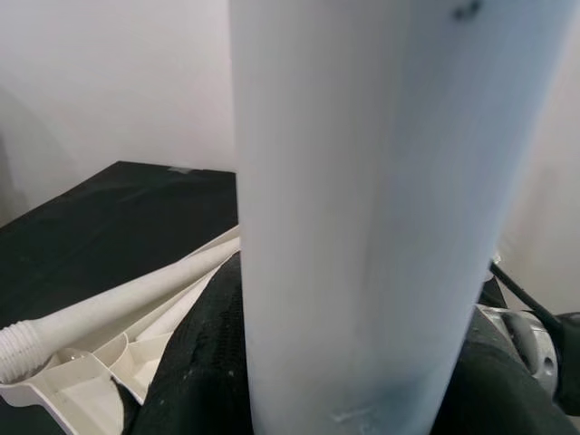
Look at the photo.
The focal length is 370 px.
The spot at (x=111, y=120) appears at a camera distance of 33 inches.
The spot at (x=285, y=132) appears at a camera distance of 2 inches.
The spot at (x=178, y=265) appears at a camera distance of 20 inches.
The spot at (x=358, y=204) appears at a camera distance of 2 inches.
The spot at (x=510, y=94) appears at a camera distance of 2 inches.
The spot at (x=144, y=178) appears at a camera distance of 33 inches.
